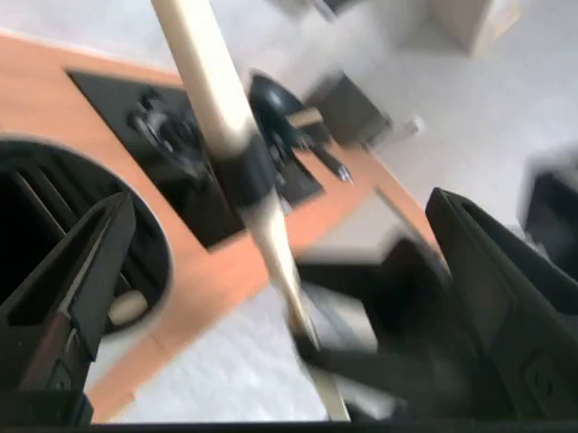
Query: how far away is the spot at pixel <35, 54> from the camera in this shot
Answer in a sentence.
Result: In camera coordinates, the spot at pixel <35, 54> has a depth of 1.9ft.
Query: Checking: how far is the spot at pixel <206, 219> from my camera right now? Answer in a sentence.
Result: In this image, the depth of the spot at pixel <206, 219> is roughly 2.2ft.
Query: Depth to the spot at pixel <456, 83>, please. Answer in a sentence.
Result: Seen from the camera, the spot at pixel <456, 83> lies at a depth of 7.3ft.
